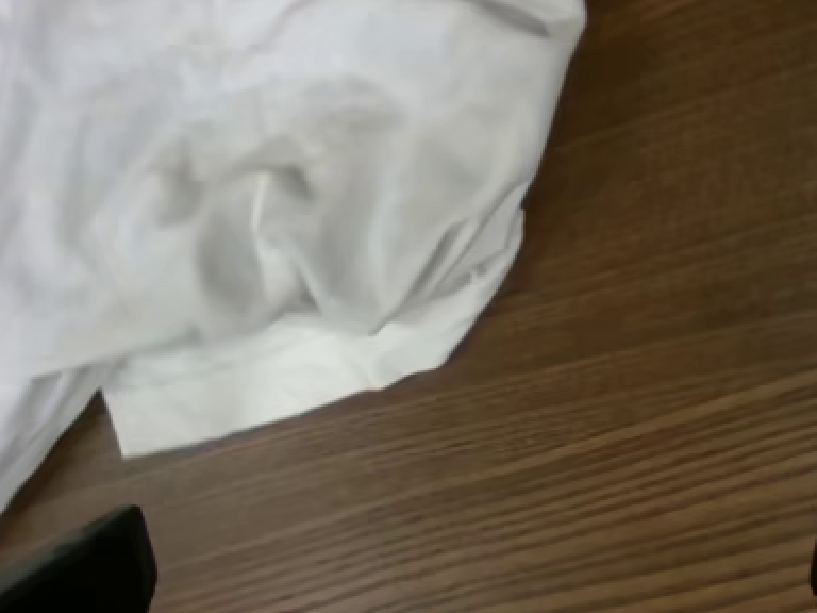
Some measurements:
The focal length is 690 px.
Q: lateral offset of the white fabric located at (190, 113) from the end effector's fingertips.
104 mm left
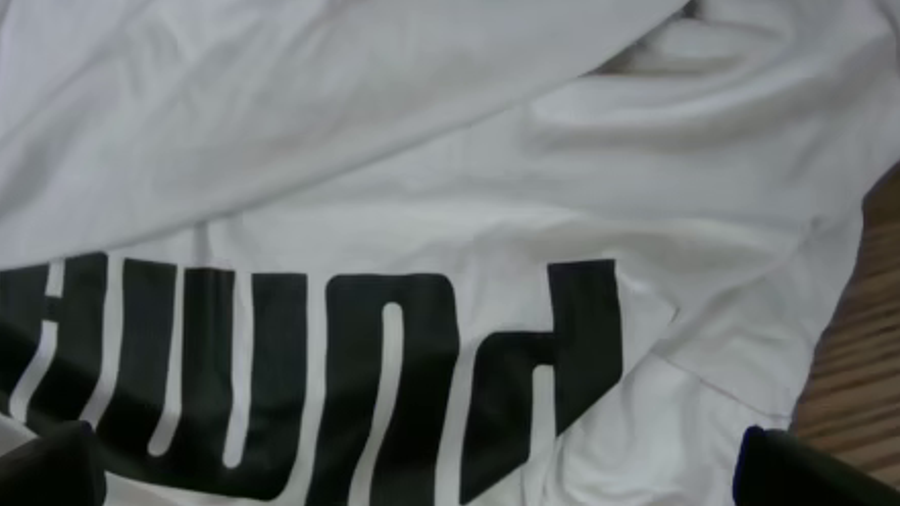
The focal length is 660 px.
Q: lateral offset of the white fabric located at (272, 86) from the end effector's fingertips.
60 mm left
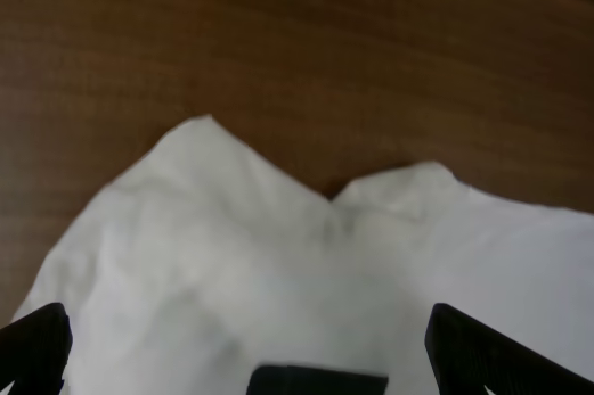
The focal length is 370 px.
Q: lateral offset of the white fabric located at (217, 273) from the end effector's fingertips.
18 mm left
